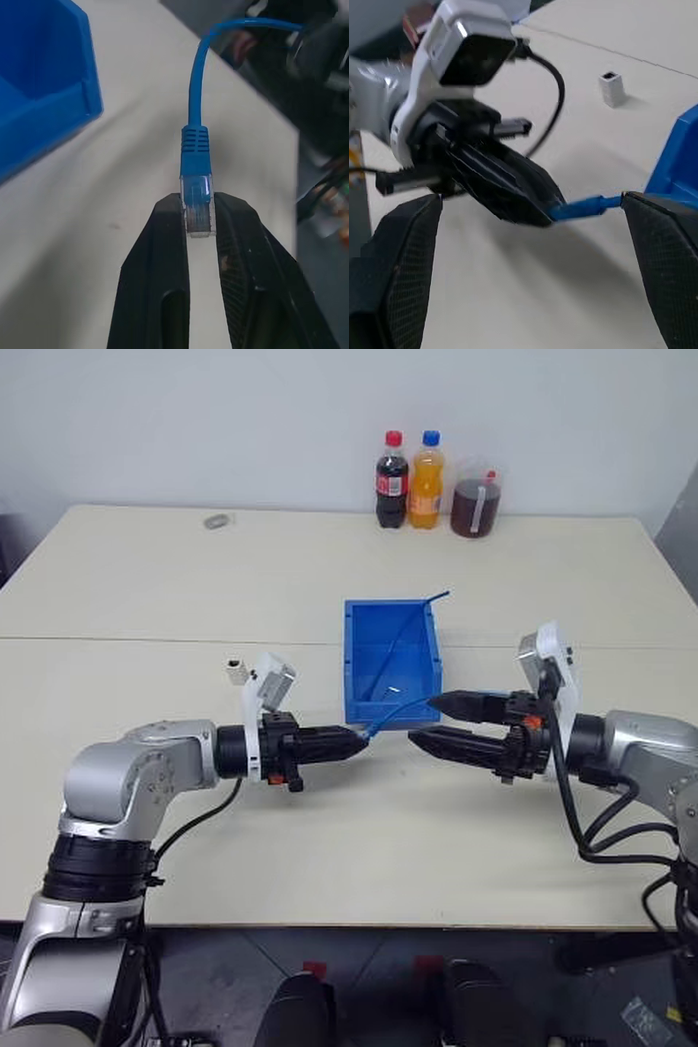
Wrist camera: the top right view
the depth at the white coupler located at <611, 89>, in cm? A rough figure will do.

38 centimetres

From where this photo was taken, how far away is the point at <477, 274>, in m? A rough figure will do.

0.29 metres

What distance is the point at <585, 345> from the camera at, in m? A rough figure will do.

0.22 metres

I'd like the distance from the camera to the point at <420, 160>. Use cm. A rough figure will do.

21 centimetres

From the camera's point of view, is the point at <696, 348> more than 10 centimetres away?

no

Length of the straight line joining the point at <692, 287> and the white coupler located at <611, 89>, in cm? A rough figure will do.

34 centimetres

